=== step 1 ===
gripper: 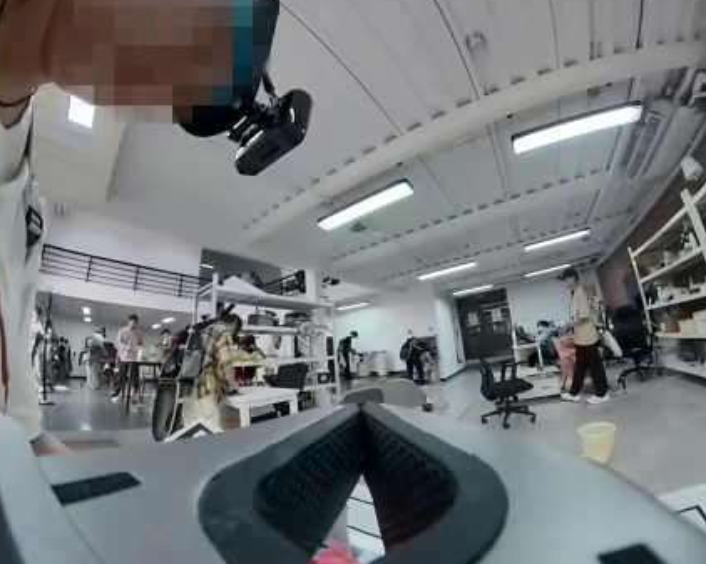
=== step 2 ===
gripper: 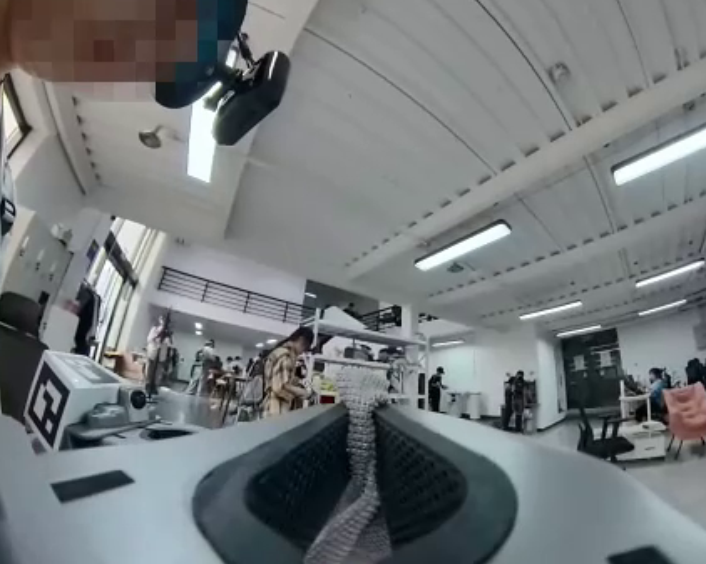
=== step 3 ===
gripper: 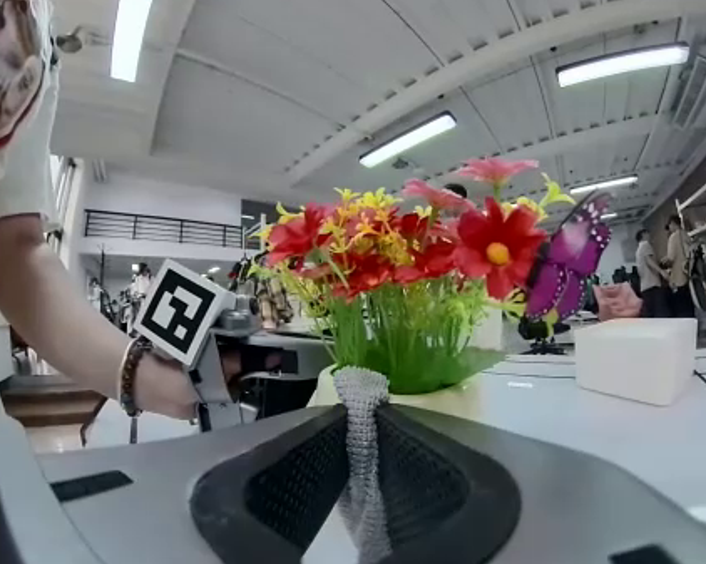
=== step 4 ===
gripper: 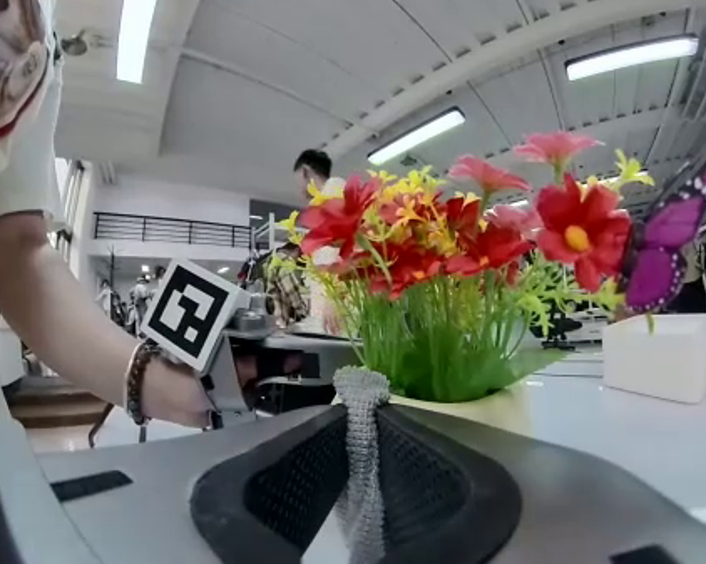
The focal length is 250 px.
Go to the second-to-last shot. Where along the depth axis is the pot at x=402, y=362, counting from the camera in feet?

0.4

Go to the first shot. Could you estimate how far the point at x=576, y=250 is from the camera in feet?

14.1

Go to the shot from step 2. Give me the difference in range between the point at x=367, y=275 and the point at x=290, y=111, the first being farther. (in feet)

8.5

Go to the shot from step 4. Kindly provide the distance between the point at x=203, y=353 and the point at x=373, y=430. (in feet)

0.5

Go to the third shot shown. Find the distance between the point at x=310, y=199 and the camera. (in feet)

14.3

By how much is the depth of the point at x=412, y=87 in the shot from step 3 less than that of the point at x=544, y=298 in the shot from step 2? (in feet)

8.0

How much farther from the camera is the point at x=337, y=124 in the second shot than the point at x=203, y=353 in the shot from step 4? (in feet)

5.3

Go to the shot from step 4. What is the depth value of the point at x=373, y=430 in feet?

0.3

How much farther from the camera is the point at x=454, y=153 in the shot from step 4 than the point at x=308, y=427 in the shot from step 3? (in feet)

10.8

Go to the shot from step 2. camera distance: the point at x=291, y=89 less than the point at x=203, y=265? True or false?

true

